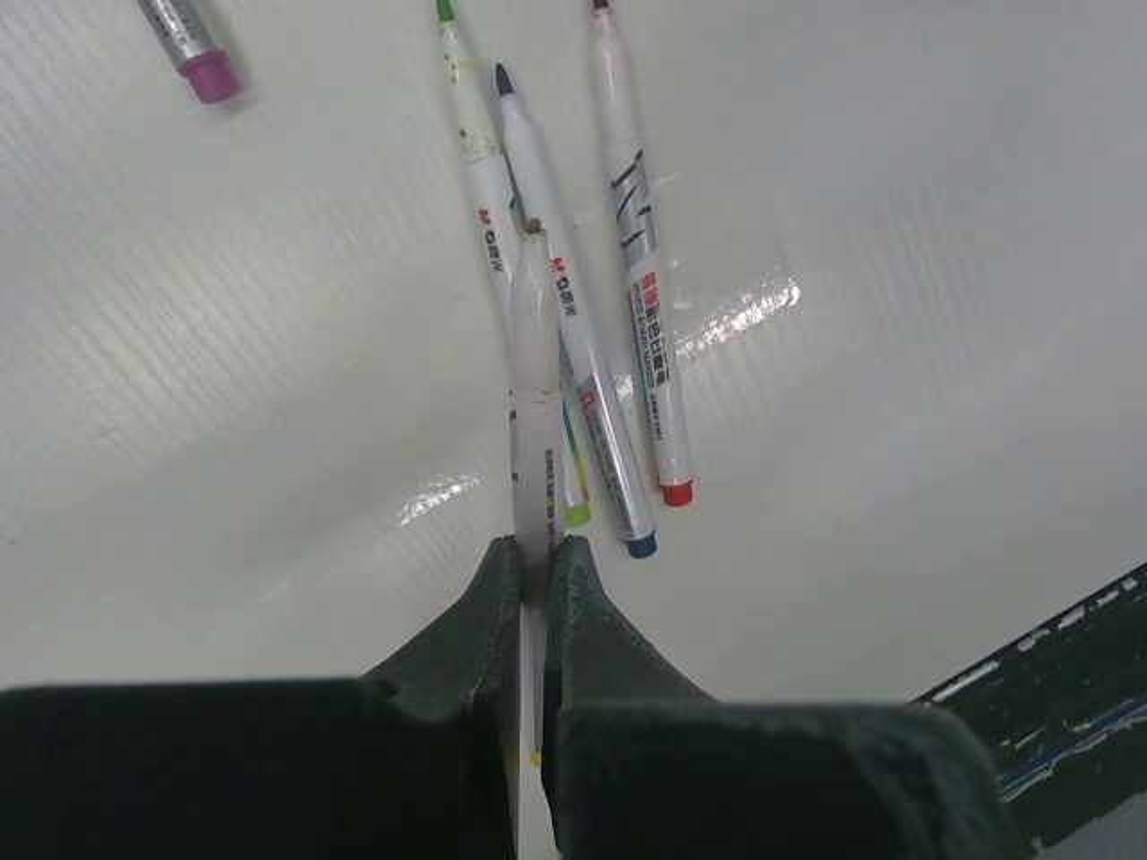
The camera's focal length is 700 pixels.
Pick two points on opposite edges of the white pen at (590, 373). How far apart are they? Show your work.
Physical size ≈ 13.6 cm
Edge pixels: (501, 64), (644, 556)
Size in pixels = √((644 − 501)² + (556 − 64)²) = 512 px
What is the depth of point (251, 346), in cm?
17.1
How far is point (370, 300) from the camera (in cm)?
17.3
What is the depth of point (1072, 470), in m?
0.244
